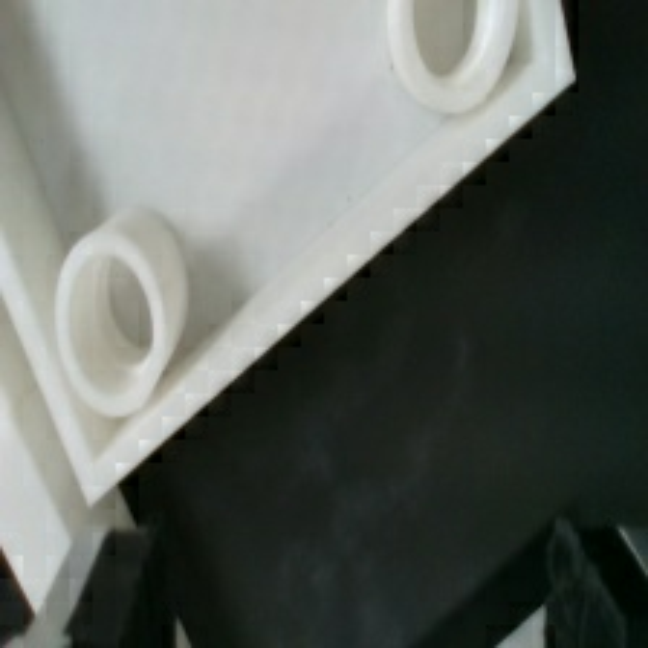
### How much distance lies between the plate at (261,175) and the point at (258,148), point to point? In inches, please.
about 0.2 inches

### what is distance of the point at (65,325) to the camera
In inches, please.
about 5.2 inches

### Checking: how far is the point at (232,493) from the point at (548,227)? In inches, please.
about 4.8 inches

